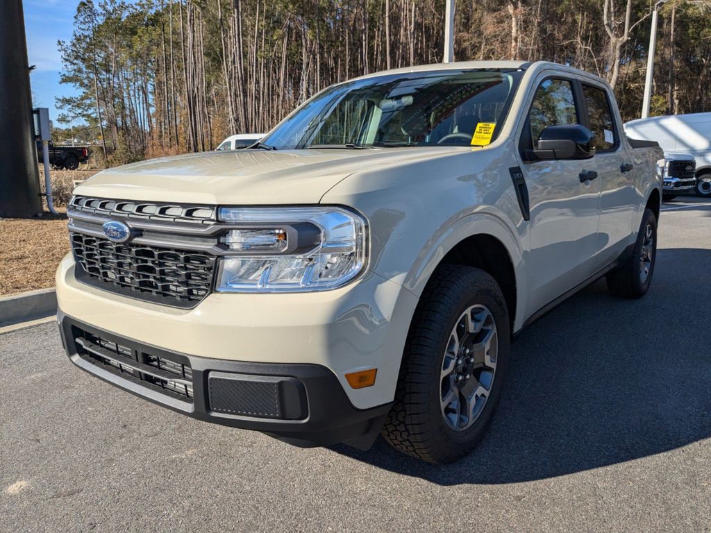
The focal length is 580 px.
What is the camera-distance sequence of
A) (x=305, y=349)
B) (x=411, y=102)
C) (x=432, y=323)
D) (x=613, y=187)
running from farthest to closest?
1. (x=613, y=187)
2. (x=411, y=102)
3. (x=432, y=323)
4. (x=305, y=349)

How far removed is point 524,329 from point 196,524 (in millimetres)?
1941

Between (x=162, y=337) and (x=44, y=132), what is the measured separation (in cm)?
969

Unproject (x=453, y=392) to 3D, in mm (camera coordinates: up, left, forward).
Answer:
(-551, -430, 2545)

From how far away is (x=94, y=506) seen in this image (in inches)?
92.2

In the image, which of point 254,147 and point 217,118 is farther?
point 217,118

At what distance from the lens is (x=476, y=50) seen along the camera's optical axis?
31.5m

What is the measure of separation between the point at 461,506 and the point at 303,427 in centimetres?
78

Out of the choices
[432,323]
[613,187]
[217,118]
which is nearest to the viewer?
[432,323]

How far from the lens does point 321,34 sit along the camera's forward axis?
34500 mm

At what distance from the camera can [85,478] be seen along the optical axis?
255 cm

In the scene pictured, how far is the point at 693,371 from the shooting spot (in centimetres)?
366

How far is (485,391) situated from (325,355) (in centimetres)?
113

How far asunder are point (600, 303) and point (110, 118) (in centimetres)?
5265

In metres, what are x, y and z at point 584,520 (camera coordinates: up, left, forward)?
(-0.97, -0.87, 2.21)

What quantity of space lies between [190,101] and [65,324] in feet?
105

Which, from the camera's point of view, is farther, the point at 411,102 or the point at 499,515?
the point at 411,102

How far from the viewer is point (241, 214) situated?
201 cm

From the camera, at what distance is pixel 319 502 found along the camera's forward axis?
2348 mm

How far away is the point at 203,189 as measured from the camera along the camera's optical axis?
2119mm

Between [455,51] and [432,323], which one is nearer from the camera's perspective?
[432,323]

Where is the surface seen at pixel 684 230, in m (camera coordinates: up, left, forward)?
(0.64, -5.78, 10.22)

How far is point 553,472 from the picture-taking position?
2.53 metres
